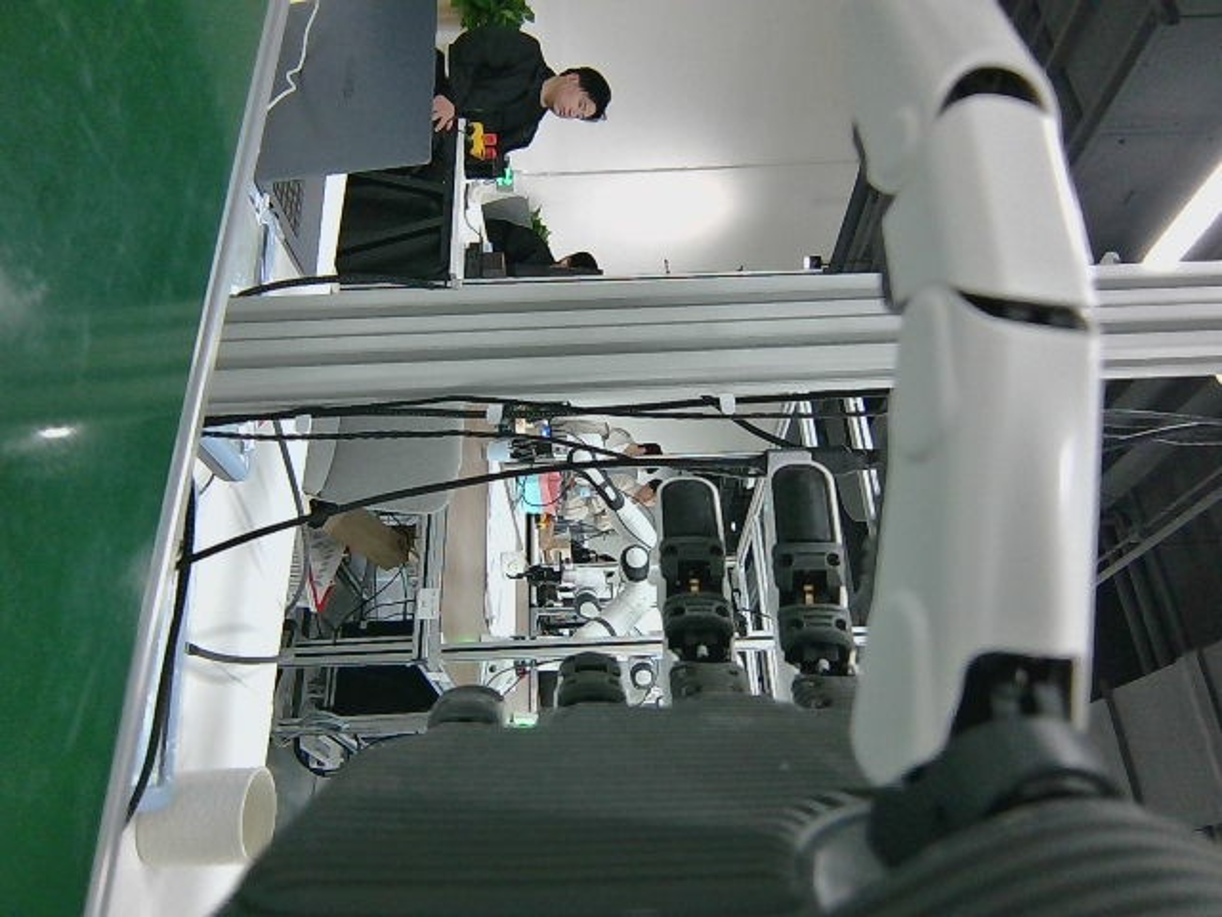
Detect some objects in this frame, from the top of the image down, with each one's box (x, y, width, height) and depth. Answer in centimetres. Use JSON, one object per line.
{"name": "gray laptop", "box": [256, 0, 181, 273], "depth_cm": 113.0}
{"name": "aluminum profile beam", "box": [210, 262, 1012, 151], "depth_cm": 47.9}
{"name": "white paper roll", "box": [134, 768, 143, 97], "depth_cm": 77.2}

